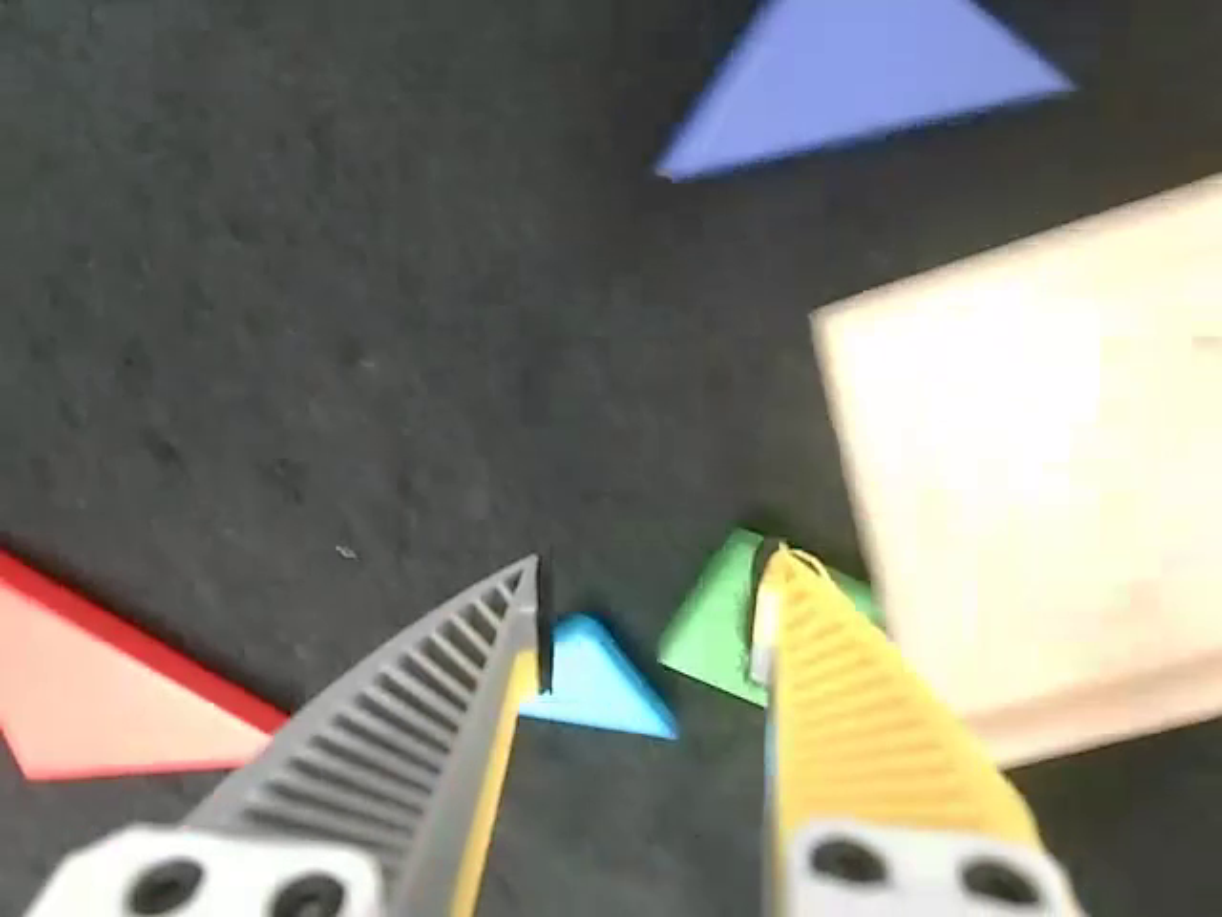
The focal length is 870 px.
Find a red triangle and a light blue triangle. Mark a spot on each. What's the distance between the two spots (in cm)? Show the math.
Red triangle: at (94, 688), depth ≈ 19.3 cm
Light blue triangle: at (592, 681), depth ≈ 18.8 cm
Gap across the image ≈ 11.0 cm
Depth gap = 19.3 − 18.8 = 0.5 cm
Total distance = √(gap across the image² + depth gap²) = √(11.0² + 0.5²) = 11.0 cm
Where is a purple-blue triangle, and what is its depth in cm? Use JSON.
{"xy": [862, 77], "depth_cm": 13.3}
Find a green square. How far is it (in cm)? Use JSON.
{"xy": [718, 602], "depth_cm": 18.3}
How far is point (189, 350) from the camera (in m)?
0.160
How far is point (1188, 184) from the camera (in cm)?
14.9
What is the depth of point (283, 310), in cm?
15.7
